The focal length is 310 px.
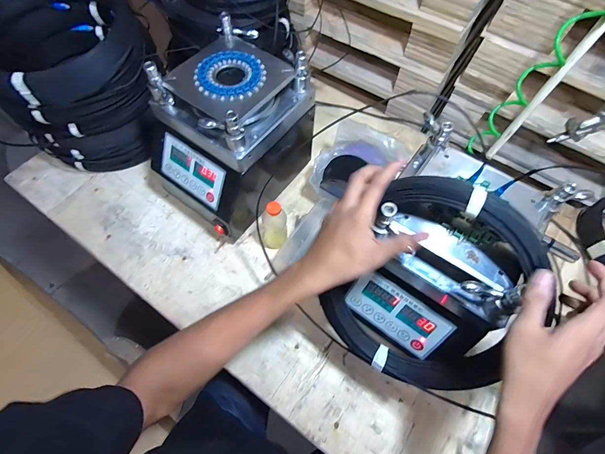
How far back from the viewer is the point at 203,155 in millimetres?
560

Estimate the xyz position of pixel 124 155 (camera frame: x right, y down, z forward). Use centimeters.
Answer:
(-42.0, -16.9, 73.0)

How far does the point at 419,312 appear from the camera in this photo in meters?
0.455

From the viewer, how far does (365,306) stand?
50.1 centimetres

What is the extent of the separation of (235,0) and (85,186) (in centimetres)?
55.1

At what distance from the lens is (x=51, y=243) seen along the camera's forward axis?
141.4 cm

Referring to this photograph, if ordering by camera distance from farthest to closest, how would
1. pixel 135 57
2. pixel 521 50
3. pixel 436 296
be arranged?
pixel 521 50
pixel 135 57
pixel 436 296

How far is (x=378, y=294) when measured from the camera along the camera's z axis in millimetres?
483

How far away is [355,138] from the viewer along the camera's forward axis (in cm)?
67.4

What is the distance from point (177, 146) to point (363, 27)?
666mm

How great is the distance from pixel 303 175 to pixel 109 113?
434 millimetres

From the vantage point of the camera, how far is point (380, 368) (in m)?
0.458

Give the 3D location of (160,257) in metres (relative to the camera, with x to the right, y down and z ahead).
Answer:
(-0.305, 0.066, 0.669)

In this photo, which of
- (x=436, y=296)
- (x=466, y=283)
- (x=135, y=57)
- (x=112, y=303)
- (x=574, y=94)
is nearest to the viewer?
(x=466, y=283)

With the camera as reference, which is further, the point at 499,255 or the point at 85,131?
the point at 85,131

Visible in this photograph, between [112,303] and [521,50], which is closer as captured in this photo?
[521,50]

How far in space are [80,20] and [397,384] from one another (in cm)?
102.1

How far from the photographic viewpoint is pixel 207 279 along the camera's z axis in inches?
25.43

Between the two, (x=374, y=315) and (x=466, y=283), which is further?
(x=374, y=315)

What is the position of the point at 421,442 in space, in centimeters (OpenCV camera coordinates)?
(20.2, 36.6, 52.6)

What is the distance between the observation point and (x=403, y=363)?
473mm

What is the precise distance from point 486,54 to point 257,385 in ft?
2.839

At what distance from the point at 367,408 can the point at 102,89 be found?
0.759 meters
